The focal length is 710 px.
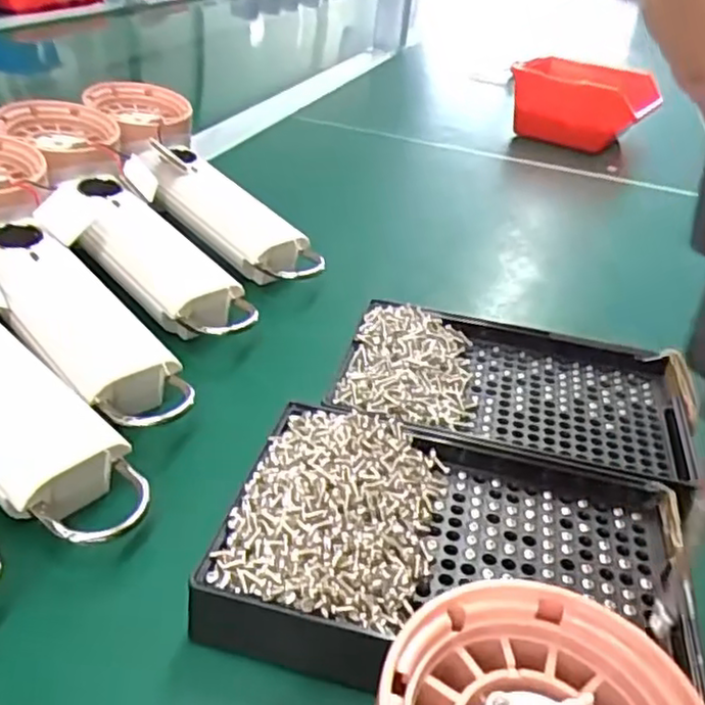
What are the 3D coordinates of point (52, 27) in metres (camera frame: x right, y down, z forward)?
(-0.413, -0.449, 0.980)

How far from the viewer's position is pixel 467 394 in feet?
0.94

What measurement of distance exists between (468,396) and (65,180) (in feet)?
0.76

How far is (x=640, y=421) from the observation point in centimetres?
28.4

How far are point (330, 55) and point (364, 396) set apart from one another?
5.790 feet

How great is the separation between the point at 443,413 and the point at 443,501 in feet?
0.14

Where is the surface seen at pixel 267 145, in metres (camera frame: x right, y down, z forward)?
(-0.073, -0.177, 0.608)

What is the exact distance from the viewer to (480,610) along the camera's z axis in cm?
15.2

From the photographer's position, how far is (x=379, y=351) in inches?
11.48

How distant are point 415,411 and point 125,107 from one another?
11.59 inches

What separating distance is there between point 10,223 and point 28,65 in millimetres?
839

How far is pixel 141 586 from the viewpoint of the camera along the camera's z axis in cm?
22.1

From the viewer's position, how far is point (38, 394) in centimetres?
24.2

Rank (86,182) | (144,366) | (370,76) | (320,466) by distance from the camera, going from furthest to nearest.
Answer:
(370,76) → (86,182) → (144,366) → (320,466)

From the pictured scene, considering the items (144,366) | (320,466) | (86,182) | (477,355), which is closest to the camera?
(320,466)

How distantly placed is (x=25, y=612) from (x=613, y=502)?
0.19m

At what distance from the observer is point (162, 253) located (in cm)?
34.0

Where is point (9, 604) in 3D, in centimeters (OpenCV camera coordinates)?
(-9.8, 7.2, 20.4)

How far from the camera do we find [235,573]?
19.4cm

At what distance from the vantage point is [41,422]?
233 millimetres

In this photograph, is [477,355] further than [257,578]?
Yes

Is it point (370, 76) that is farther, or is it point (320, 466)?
point (370, 76)

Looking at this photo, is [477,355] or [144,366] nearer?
[144,366]
